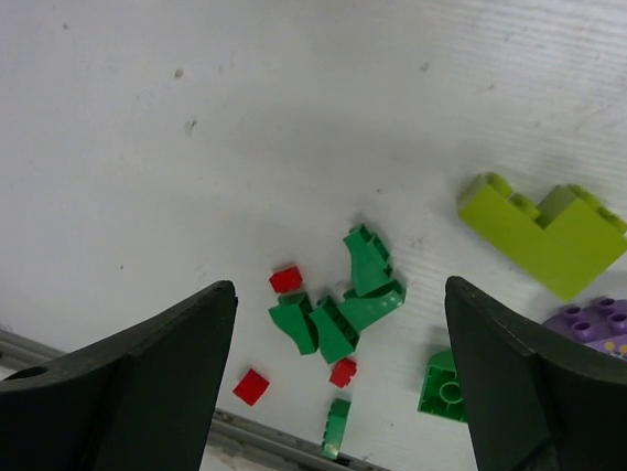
### A bar sliding in from the right side of the image would reach which one last, the tiny red brick at 253,385 or the lime stepped brick at 564,239?
the tiny red brick

### Which is horizontally closer to the left edge of the image, the green brick at 338,339 or the lime stepped brick at 564,239?
the green brick

